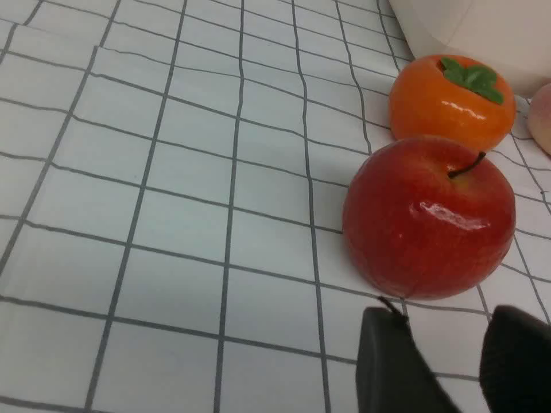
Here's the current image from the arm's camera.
| depth to the surface at 370,256 (inches) | 9 |
| the surface at 142,94 behind the surface at 119,256 (depth) (inches) | 4 |
| the surface at 261,353 camera distance (inches) | 9 |
| measured distance the surface at 399,177 to the surface at 326,295 (inches) | 3 |
| sensor-to-surface at 399,177 distance (inches) | 9 |
| the surface at 190,250 distance from lens (inches) | 10 |
| the surface at 326,295 range from camera (inches) | 10 |
